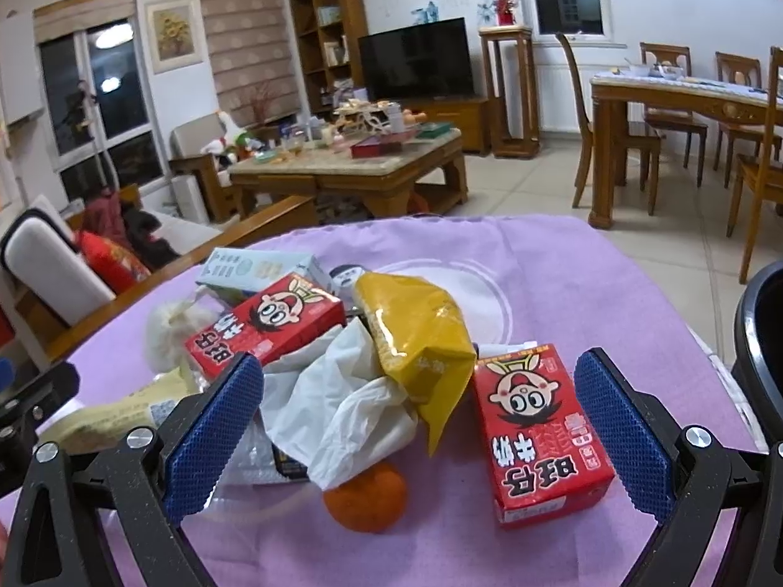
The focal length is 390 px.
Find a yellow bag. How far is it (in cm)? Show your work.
Pixel: (418, 333)
Opposite edges: (381, 369), (470, 336)
Size in pixels = √((470 - 381)² + (369 - 336)²) = 95 px
Actual size ≈ 4.3 cm
Distance = focal length × actual size / size in pixels = 390 × 4.3 / 95 = 17.7 cm
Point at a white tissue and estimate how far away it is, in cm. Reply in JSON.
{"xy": [344, 407], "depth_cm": 14.9}
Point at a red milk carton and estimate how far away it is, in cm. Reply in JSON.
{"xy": [543, 433], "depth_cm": 14.2}
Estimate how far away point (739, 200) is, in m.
1.413
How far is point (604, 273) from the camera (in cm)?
26.2
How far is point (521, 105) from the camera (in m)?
3.037
